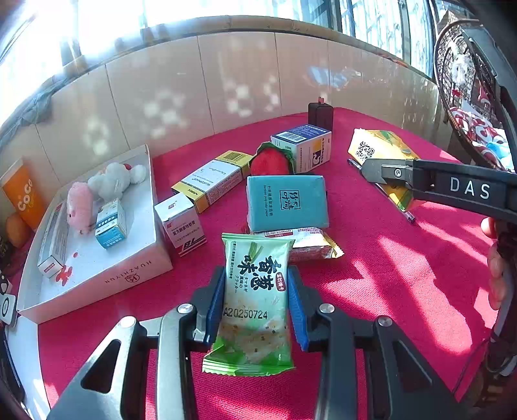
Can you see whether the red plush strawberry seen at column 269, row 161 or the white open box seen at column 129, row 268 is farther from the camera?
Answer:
The red plush strawberry.
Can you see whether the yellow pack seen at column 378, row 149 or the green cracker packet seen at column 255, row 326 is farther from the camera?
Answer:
The yellow pack.
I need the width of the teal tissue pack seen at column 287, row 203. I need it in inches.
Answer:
About 1.9 in.
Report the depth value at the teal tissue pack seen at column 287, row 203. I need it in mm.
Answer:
About 174 mm.
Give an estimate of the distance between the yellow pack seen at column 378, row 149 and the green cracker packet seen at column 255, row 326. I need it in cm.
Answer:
About 14.7 cm.
